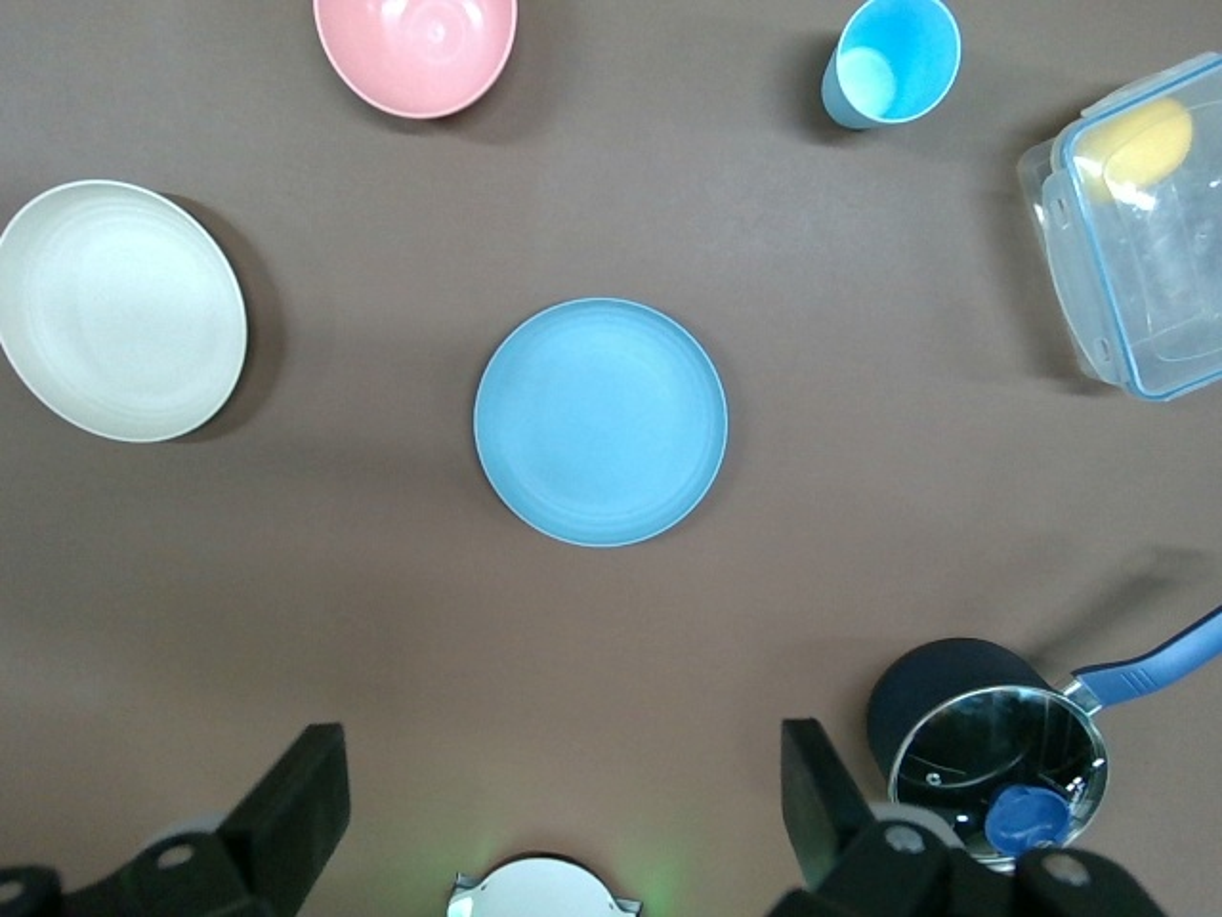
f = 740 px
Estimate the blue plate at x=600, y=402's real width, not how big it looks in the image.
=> approximately 20.2 centimetres
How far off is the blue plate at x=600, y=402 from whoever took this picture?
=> approximately 59.9 centimetres
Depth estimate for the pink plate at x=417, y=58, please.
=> approximately 53.3 centimetres
